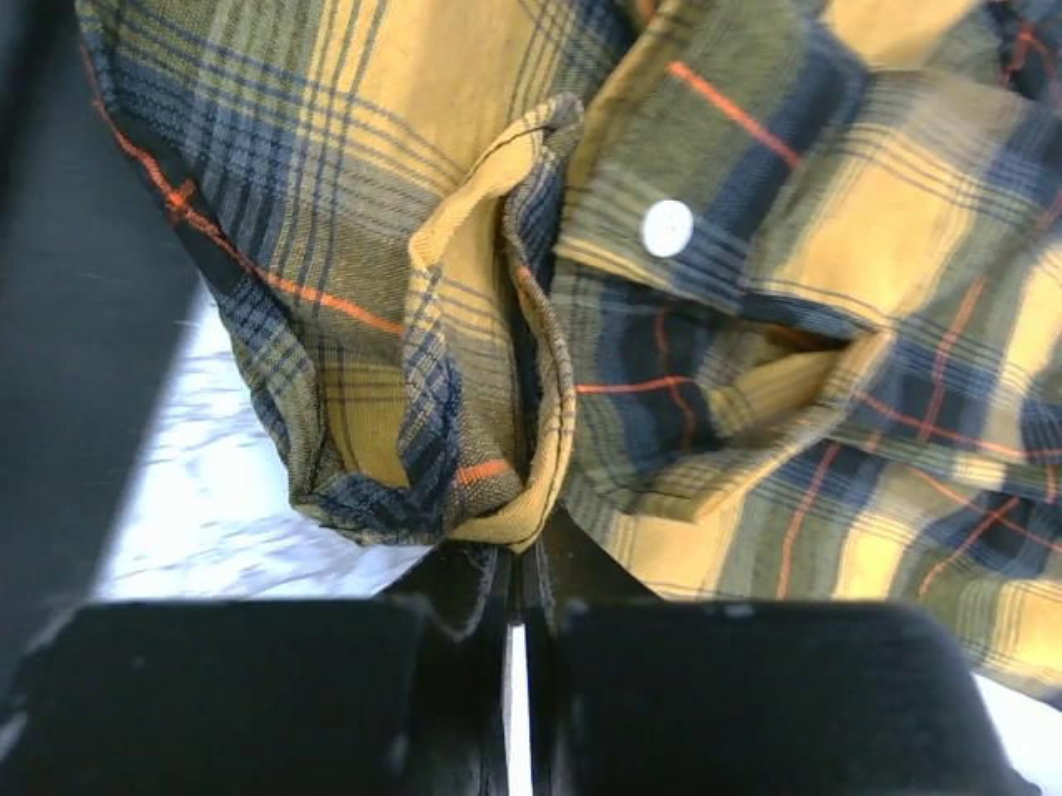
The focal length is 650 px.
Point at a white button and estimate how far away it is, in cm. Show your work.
Pixel: (669, 219)
Edge pixels: (667, 201), (667, 256)
Span in the image = 256 - 201 = 55 px
Physical span ≈ 1.2 cm
Depth = focal length · physical span / span in the image = 650 · 1.2 / 55 = 14.2 cm
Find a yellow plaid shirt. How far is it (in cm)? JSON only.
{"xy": [802, 405], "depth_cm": 17.0}
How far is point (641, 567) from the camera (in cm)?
16.6
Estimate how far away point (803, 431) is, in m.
0.163
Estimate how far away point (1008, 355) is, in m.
0.200
